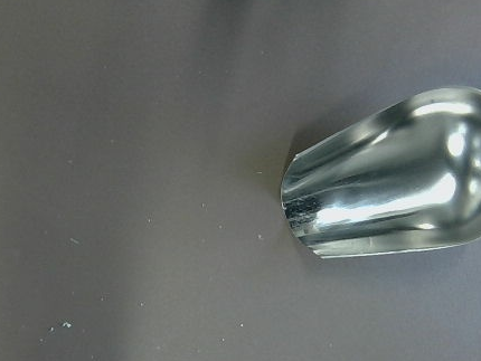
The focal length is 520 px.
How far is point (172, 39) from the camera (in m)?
0.334
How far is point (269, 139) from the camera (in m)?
0.345
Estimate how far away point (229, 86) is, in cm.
34.0
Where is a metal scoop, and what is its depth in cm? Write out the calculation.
Pixel: (427, 174)
Endpoints: (409, 99), (474, 239)
Apparent span = √((474 − 409)² + (239 − 99)²) = 154 px
Real span ≈ 9.7 cm
Distance from the camera = focal length × real span ÷ apparent span = 520 × 9.7 ÷ 154 = 32.8 cm
